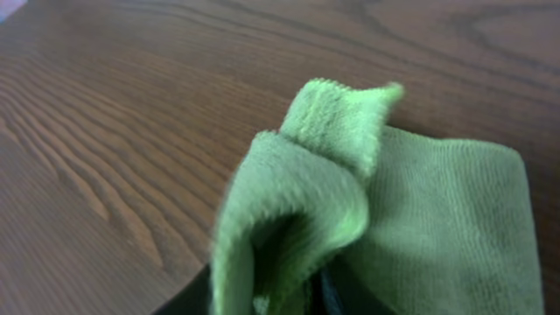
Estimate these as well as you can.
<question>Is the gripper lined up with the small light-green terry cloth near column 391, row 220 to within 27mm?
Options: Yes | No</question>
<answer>No</answer>
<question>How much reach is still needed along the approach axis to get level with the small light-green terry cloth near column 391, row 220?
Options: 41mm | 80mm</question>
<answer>41mm</answer>
